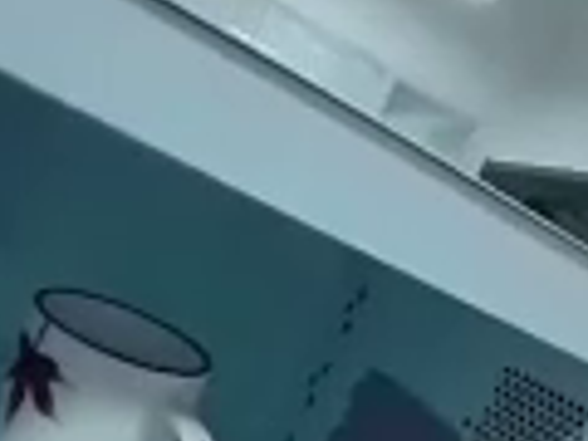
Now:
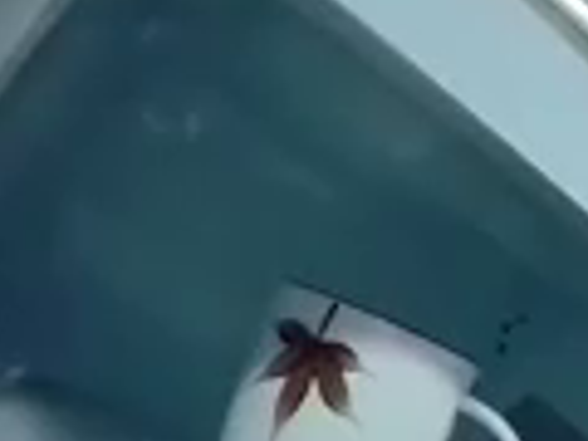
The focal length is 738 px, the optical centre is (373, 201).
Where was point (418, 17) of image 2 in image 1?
[79, 68]
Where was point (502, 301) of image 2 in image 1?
[344, 285]
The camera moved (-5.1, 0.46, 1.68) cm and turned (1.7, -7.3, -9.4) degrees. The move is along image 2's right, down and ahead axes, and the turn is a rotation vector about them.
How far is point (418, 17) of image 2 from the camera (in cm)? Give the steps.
In image 1: (79, 68)
Lens distortion: too large to triangulate
Depth by eye ~ 15.5 cm
